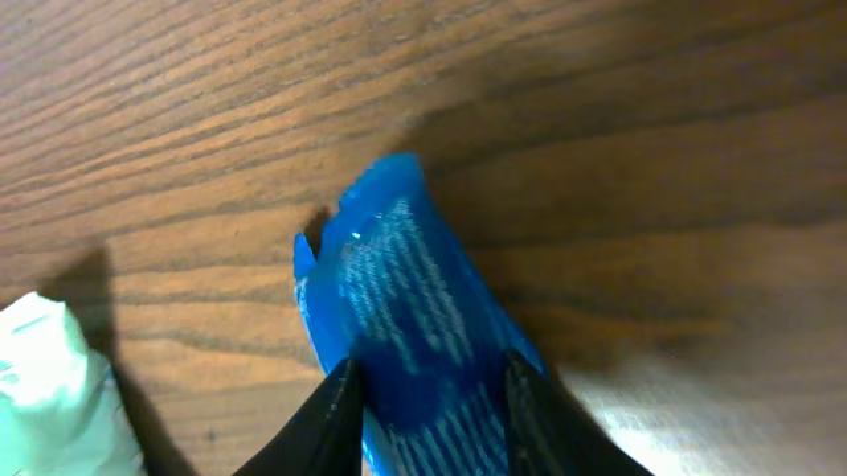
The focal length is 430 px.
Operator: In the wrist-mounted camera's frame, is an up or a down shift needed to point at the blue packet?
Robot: Up
